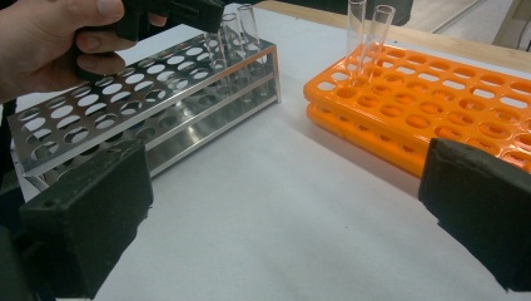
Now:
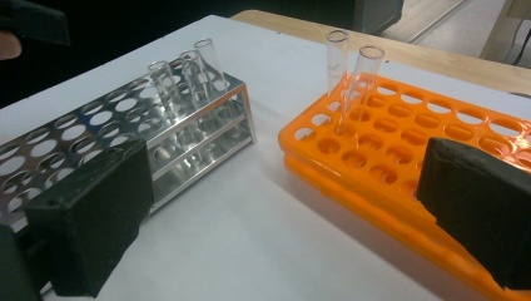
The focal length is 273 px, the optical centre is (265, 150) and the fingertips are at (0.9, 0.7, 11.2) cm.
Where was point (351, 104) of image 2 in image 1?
[364, 66]
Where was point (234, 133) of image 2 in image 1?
[262, 92]
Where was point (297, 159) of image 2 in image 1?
[318, 107]
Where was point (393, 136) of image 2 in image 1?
[400, 85]
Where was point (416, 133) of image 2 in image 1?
[419, 84]
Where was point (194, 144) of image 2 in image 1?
[230, 95]
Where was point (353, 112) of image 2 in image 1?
[366, 71]
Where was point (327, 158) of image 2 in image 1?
[345, 101]
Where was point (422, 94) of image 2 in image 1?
[424, 58]
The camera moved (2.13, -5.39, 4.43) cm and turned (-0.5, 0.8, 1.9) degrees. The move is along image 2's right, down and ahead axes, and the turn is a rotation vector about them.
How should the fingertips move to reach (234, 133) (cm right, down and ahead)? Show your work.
In image 1: (262, 92)
Lens distortion: small
Without the rotation = (262, 92) rotated by (0.5, -0.8, -1.9) degrees = (256, 90)
Shift in y = 90 - 133 = -43 px
Pixels from centre = 90 - 150 = -60 px
Depth = (focal length · move down - pixels from centre · move ahead) / shift = (273 · (-5.39) - (-60) · 4.43) / (-43) = (-1471.47 - (-265.8)) / (-43) = -1205.67 / (-43) = 28.0 cm
Right of the camera = (x - centre x) · depth / focal length = (234 - 265) · 28.0 / 273 = -3.2 cm
Down from the camera = (y - centre y) · depth / focal length = (133 - 150) · 28.0 / 273 = -1.7 cm
Offset = (right, down, depth) - fingertips = (-3.2, -1.7, 28.0) - (0.9, 0.7, 11.2) = (-4.1, -2.4, 16.8) cm
Would closing now pinch that exact spot? no
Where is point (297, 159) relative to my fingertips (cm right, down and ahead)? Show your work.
In image 1: (318, 107)
Lens distortion: small
Without the rotation = (318, 107) rotated by (0.5, -0.8, -1.9) degrees = (313, 103)
Shift in y = 103 - 159 = -56 px
Pixels from centre = 103 - 150 = -47 px
Depth = (focal length · move down - pixels from centre · move ahead) / shift = (273 · (-5.39) - (-47) · 4.43) / (-56) = (-1471.47 - (-208.21)) / (-56) = -1263.26 / (-56) = 22.6 cm
Right of the camera = (x - centre x) · depth / focal length = (297 - 265) · 22.6 / 273 = 2.6 cm
Down from the camera = (y - centre y) · depth / focal length = (159 - 150) · 22.6 / 273 = 0.7 cm
Offset = (right, down, depth) - fingertips = (2.6, 0.7, 22.6) - (0.9, 0.7, 11.2) = (1.7, 0.0, 11.4) cm
Would closing now pinch that exact spot? no
